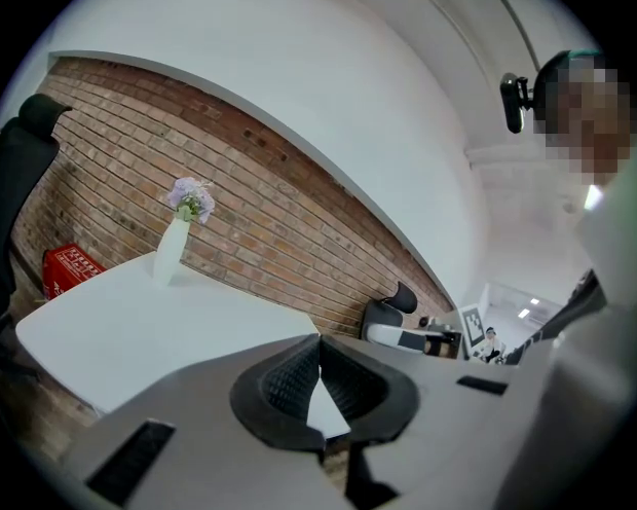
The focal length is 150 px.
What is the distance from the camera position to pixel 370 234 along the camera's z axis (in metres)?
0.93

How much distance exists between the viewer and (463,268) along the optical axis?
152.5cm

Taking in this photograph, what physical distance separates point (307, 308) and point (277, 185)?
26.18 inches

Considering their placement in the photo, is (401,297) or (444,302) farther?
(444,302)

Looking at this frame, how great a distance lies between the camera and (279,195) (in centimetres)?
67.2

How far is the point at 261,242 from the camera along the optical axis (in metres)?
0.68

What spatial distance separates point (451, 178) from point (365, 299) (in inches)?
50.87

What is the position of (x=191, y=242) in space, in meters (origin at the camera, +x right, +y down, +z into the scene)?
(-0.538, -0.057, 0.552)

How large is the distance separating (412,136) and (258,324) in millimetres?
1314

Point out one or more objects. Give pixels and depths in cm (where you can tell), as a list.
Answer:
- vase [170, 253]
- brick wall [278, 221]: 69.4 cm

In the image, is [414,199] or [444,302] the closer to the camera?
[414,199]

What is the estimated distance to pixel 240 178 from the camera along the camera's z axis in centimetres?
58.7

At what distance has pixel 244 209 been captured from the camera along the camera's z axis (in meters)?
0.62

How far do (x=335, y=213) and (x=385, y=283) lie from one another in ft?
2.17

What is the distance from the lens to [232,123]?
51.3cm

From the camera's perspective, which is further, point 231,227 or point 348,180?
point 348,180

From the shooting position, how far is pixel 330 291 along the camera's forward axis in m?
0.90

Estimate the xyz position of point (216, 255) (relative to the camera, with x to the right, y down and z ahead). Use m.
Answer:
(-0.445, 0.001, 0.606)
